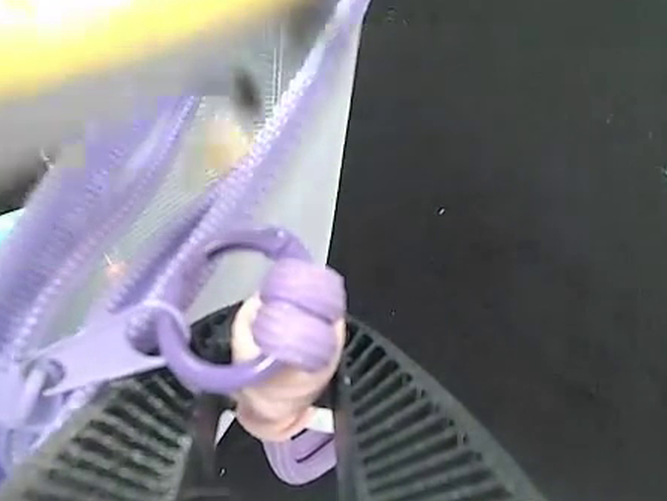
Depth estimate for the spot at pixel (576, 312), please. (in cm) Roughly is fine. Depth: 37 centimeters.
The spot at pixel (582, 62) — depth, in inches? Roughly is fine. Roughly 17 inches from the viewpoint.
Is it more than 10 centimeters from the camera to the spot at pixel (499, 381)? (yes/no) yes
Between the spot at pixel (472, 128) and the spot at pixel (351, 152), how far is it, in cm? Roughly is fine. approx 8 centimeters
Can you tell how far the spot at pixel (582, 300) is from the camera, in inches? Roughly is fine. 15 inches or so.
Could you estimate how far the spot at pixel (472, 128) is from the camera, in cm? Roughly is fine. It's roughly 39 centimeters from the lens.
